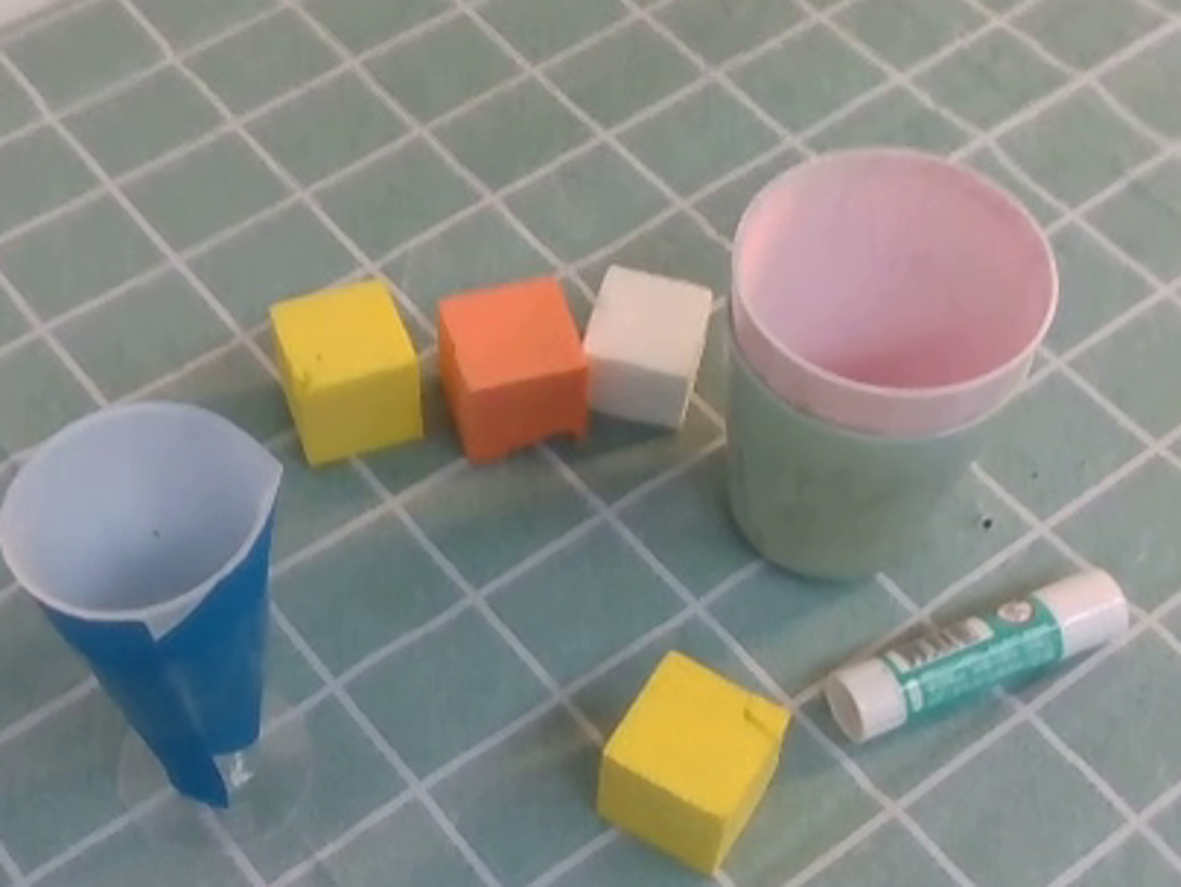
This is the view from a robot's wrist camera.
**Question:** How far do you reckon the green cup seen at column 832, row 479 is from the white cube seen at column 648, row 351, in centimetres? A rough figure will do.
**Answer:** 9 cm.

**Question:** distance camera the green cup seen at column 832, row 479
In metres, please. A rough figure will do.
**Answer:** 0.44 m.

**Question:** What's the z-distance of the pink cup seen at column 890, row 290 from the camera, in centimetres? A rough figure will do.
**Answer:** 47 cm.

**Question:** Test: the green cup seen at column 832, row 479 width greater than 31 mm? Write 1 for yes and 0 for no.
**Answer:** 1

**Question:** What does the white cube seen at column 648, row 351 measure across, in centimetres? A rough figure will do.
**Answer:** 3 cm.

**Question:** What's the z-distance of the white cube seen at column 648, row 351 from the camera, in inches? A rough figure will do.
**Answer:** 20 in.

